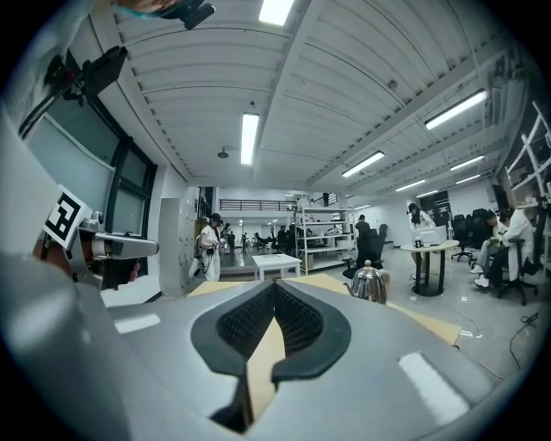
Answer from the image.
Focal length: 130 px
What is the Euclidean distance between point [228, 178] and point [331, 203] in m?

4.03

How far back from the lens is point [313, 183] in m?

3.94

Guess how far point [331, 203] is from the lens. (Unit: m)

5.10

